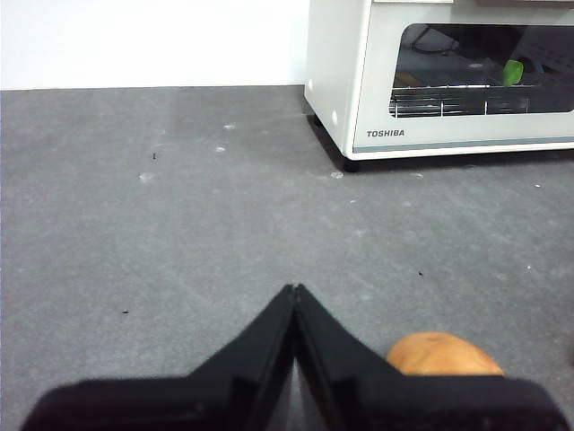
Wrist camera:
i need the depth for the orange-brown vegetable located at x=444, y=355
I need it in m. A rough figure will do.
Close to 0.19 m.
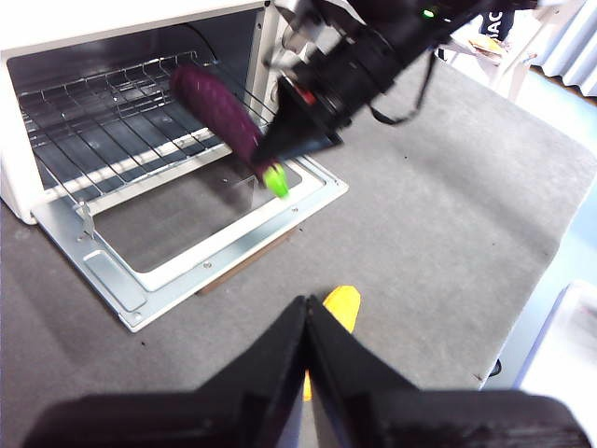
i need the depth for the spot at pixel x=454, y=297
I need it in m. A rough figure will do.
Close to 0.50 m.
